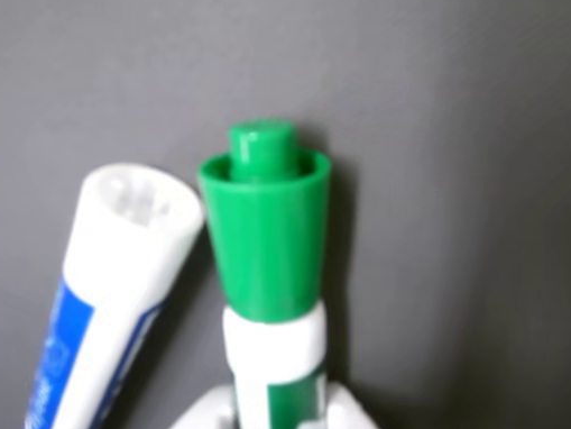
Report the depth value at the blue marker located at <110, 301>. Give it in centimeters. 7.2
Report the depth value at the green marker located at <265, 229>. Give it in centimeters. 5.5
Report the depth value at the spot at <75, 126>. Give it in centimeters. 7.7
